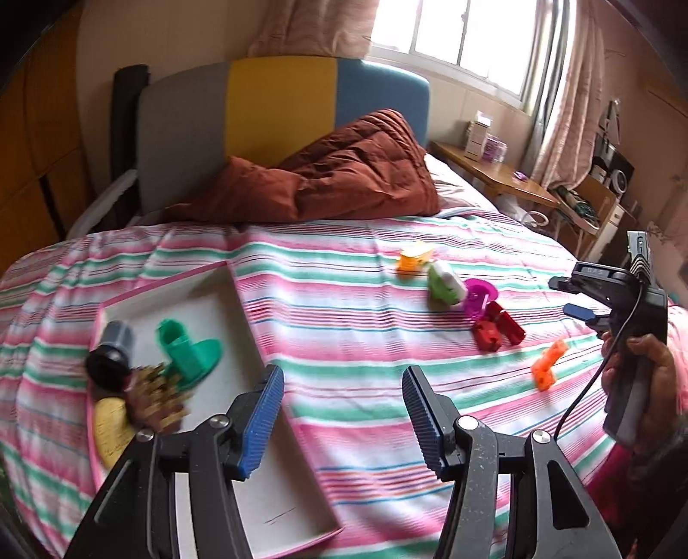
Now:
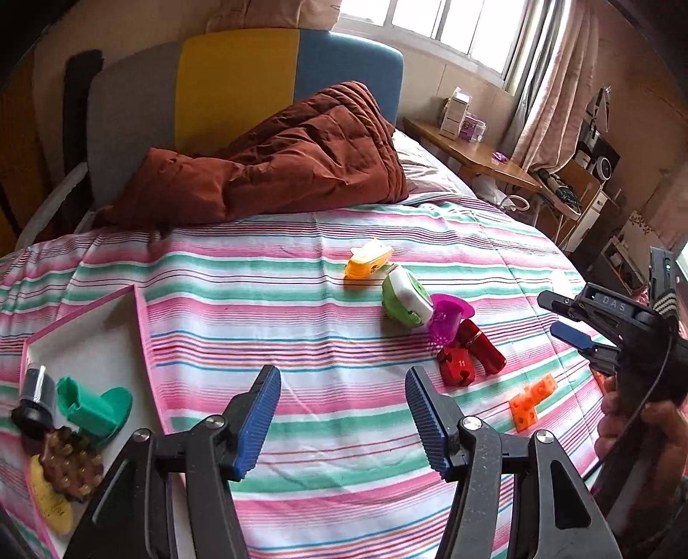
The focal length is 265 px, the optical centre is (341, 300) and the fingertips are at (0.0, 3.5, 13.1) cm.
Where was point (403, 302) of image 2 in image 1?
[444, 282]
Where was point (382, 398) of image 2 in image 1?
[432, 354]
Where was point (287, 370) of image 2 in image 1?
[358, 330]
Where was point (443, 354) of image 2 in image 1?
[476, 325]
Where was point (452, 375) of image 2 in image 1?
[484, 340]
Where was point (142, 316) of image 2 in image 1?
[237, 285]
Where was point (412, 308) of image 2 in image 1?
[452, 286]
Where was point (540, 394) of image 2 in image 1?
[555, 355]
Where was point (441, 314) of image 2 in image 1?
[474, 294]
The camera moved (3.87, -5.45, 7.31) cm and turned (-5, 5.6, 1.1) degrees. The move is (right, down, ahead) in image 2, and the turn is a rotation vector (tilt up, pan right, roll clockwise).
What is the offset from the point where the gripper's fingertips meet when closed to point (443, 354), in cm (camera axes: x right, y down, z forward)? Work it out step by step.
In image 1: (476, 325)
Lens distortion: significant, but it mostly cancels in the depth
Without the rotation = (476, 325) rotated by (5, -5.6, -1.1) degrees = (445, 299)
Shift in y = 299 - 354 = -55 px
Pixels from centre = 299 - 300 = -1 px
Depth = (focal length * move down - pixels from centre * move ahead) / shift = (265 * (-5.45) - (-1) * 7.31) / (-55) = (-1444.25 - (-7.31)) / (-55) = -1436.94 / (-55) = 26.1 cm
Right of the camera ≈ 10.8 cm
Down from the camera ≈ 5.7 cm
From the fingertips = (right, down, depth) - fingertips = (10.8, 5.7, 26.1) - (0.0, 3.5, 13.1) = (10.8, 2.2, 13.0) cm
Between the fingers? no
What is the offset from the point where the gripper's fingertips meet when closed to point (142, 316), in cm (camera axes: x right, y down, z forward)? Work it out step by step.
In image 1: (237, 285)
Lens distortion: too large to triangulate
Depth by eye ≈ 19.5 cm
Right of the camera ≈ -18.5 cm
Down from the camera ≈ 1.5 cm
From the fingertips = (right, down, depth) - fingertips = (-18.5, 1.5, 19.5) - (0.0, 3.5, 13.1) = (-18.5, -2.0, 6.4) cm
Between the fingers? no
